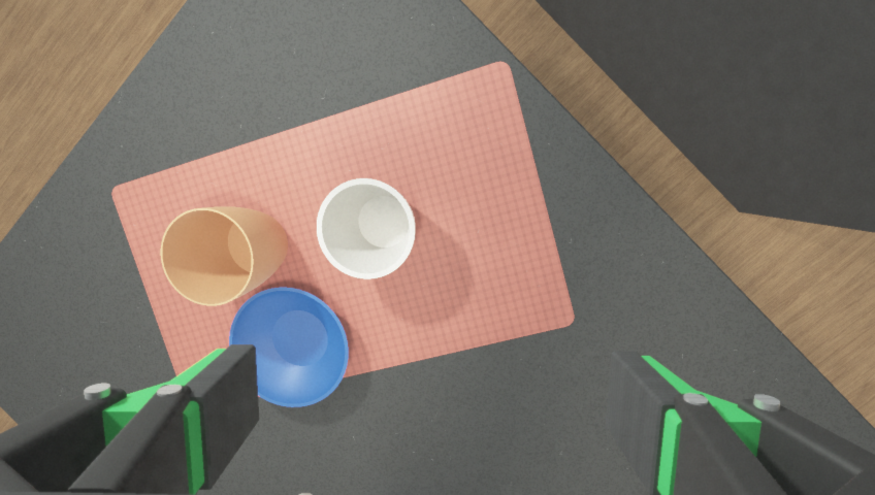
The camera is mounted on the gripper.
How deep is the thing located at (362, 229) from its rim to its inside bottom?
72 mm
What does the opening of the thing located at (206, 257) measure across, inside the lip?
87 mm
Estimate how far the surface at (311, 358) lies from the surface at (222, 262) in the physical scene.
143 mm
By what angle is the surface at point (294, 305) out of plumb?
53 degrees
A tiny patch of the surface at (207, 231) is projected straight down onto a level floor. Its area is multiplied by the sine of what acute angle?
8 degrees
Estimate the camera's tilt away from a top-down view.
11 degrees
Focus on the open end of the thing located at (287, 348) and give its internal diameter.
125 mm
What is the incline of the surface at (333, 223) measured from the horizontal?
80 degrees
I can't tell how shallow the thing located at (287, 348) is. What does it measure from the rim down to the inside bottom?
31 mm
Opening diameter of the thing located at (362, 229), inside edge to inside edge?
82 mm
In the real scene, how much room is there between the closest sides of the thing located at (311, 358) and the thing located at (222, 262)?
8 mm
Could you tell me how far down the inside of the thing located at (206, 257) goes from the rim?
92 mm
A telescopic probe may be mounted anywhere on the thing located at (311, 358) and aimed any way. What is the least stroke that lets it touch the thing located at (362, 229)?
59 mm
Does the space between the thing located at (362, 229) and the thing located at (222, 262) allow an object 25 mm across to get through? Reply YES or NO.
YES
